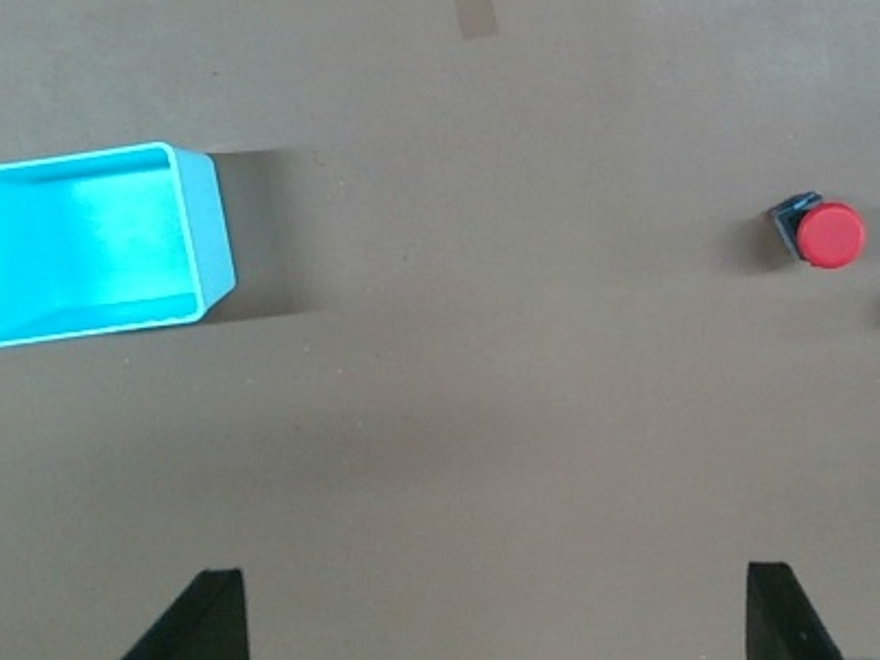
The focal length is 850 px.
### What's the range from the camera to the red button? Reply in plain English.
Roughly 0.485m.

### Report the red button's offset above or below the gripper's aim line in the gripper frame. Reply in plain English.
You need 0.051m up.

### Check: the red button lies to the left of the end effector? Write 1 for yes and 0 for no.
0

